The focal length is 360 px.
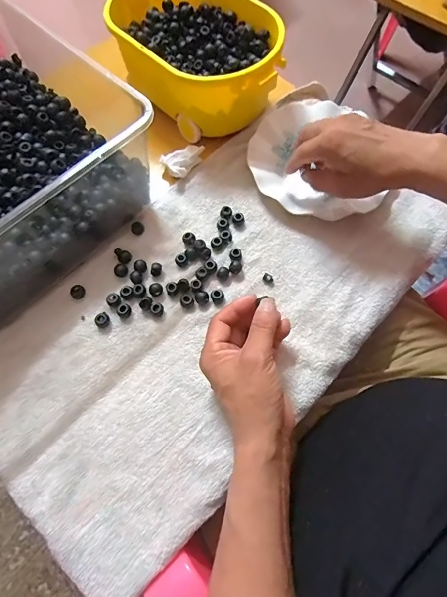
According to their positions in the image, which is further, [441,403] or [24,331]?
[24,331]

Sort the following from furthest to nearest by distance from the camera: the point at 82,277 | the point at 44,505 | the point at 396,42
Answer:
1. the point at 396,42
2. the point at 82,277
3. the point at 44,505

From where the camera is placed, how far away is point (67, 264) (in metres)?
0.426

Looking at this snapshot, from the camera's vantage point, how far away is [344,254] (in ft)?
1.412

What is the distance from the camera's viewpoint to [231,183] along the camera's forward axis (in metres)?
0.480

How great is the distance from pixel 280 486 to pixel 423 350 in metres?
0.256

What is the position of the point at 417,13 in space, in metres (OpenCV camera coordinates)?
(0.348, -0.511, 0.649)

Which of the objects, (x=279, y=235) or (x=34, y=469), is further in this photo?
(x=279, y=235)

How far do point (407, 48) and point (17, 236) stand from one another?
4.086 feet

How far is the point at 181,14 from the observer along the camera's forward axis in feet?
1.624

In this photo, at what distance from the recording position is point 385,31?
1074 millimetres

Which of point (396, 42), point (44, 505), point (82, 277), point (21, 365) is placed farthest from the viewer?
point (396, 42)

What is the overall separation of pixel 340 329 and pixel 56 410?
0.309 m

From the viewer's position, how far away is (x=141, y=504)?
1.088 ft

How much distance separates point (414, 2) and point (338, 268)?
1.845 feet

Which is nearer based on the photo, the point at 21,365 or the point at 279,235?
the point at 21,365

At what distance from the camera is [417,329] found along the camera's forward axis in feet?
1.437

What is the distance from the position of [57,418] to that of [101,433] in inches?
1.90

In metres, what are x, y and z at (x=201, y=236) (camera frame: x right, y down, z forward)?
(-0.027, -0.076, 0.446)

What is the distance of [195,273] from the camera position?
1.382 feet

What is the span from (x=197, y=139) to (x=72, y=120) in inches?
6.18

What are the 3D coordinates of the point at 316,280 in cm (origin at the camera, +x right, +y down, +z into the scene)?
(10.8, -2.1, 42.2)

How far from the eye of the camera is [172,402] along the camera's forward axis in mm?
370
